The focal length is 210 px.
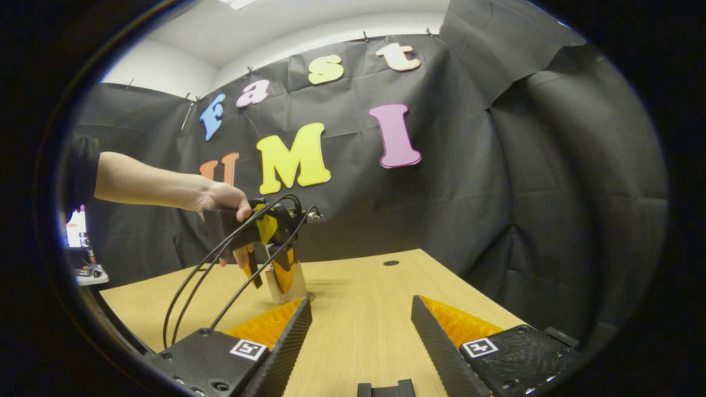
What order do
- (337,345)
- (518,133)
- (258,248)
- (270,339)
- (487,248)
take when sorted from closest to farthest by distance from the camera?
(270,339) < (337,345) < (518,133) < (487,248) < (258,248)

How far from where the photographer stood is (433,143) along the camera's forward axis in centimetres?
74.6

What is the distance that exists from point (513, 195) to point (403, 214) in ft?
1.52

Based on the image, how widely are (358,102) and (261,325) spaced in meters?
0.96

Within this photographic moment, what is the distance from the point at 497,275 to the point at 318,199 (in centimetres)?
87.2

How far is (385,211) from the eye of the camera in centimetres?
79.1

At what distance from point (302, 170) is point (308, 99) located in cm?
43.6

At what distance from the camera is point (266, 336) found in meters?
0.08

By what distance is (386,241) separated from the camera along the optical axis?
79.6 centimetres

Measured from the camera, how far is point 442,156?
0.74m

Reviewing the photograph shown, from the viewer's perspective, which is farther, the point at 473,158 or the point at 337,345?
the point at 473,158

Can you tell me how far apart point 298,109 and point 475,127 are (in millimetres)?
823

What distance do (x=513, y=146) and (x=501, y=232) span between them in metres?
0.39

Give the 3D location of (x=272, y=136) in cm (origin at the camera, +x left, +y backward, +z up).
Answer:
(40.9, -93.6, 35.7)

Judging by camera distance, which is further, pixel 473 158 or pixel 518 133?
pixel 473 158

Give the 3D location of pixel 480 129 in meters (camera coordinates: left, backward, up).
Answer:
(-0.518, -0.683, 0.333)

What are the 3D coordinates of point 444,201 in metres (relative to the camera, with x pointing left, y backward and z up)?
(-0.356, -0.740, -0.011)

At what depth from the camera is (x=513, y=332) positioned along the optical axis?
0.175 feet

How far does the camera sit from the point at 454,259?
72.0 cm

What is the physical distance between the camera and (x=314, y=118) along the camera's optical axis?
0.89m

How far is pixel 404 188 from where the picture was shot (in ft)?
2.53

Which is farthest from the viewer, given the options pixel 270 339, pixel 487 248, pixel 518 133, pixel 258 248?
pixel 258 248
